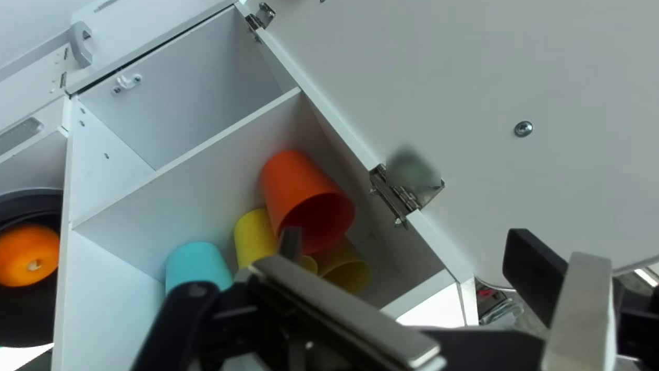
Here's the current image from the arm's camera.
Q1. How far does the camera sit from the orange cup near (302,190), in mm? Just the number.
A1. 334

Q2. How far does the camera sit from the blue cup near (198,264), in mm? Just the number.
A2. 384

Q3. How far does the camera sit from the door near (519,66), in mm? Just the number.
A3. 229

Q4. How far does the camera sit from the yellow cup near (253,238), in mm? Just the number.
A4. 382

Q5. How far does the camera sit from the spot at pixel (32,30), in mm? Just the number.
A5. 706

Q6. How far does the camera sit from the spot at pixel (545,101), in mm? Just the number.
A6. 214

Q7. depth from camera for the spot at pixel (605,41)
Give it in mm. Just the number.
A7. 203

